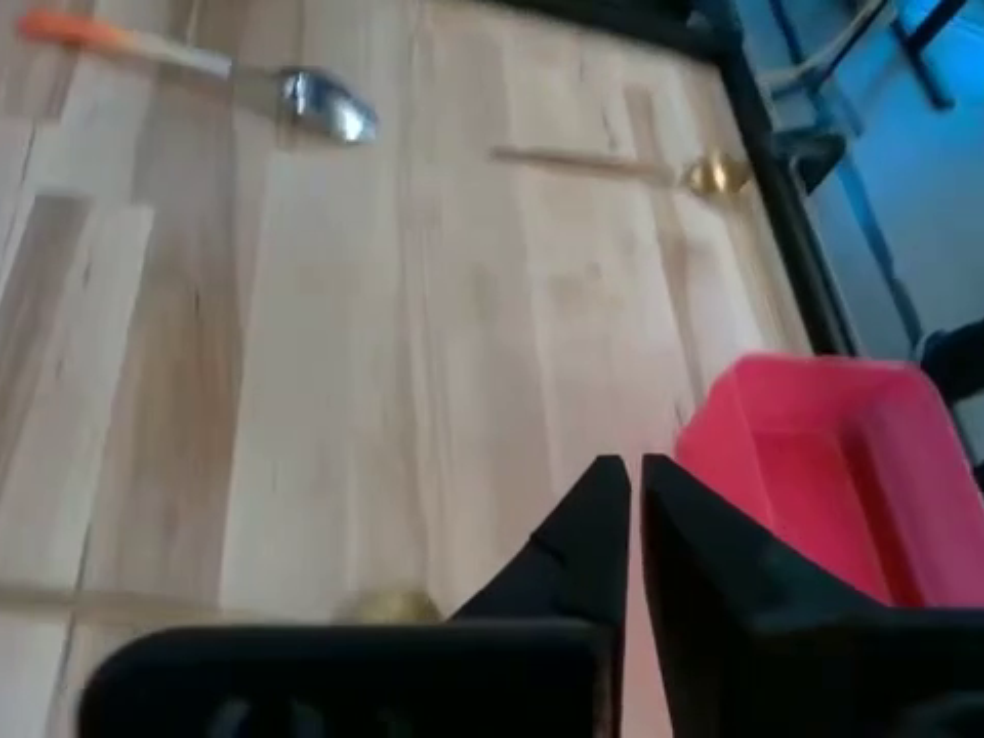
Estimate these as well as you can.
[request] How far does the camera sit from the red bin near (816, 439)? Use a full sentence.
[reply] In this image, the depth of the red bin is roughly 37.7cm.
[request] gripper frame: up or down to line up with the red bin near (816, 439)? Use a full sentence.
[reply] For pointing at the red bin near (816, 439), the required vertical shift in the tool frame is down.
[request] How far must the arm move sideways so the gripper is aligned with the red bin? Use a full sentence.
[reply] The off-center distance of the red bin from the gripper centerline is 12.8cm to the right.
